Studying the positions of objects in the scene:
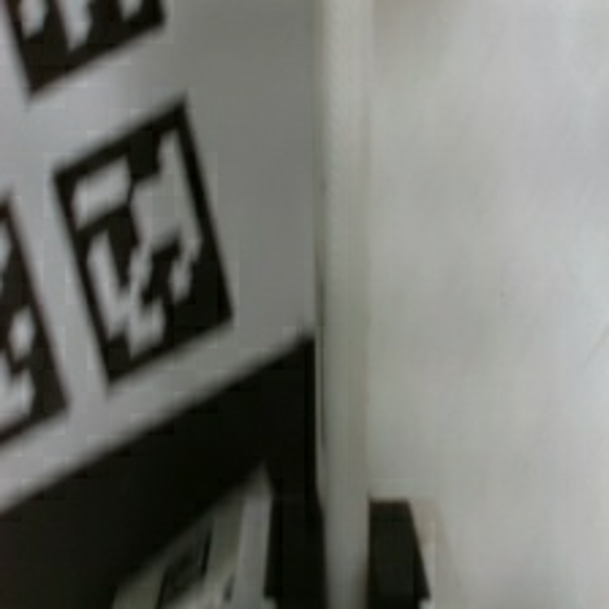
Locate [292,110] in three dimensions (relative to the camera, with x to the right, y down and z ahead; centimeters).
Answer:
(-0.6, -3.6, 14.3)

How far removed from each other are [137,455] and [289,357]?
2.29 inches

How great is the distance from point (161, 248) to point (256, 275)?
0.106ft

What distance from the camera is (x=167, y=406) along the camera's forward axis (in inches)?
6.02

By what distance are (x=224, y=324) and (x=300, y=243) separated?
3.1 cm

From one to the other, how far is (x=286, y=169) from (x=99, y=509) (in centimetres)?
9.7

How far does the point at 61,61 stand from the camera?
138 millimetres

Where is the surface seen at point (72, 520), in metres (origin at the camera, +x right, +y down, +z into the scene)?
(-0.085, 0.045, 0.156)

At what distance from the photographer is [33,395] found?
0.489 ft

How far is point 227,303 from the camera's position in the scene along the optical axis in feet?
0.491

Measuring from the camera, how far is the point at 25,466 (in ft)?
0.498

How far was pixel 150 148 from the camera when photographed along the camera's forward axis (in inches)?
5.59

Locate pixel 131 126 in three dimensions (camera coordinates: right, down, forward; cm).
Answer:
(-5.8, -3.2, 14.1)

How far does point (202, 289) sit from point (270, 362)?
0.028 m

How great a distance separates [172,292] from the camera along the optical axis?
14.8 centimetres

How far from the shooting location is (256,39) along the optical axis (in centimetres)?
14.0

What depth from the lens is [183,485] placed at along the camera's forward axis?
0.157 metres

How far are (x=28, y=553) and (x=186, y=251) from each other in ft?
0.282
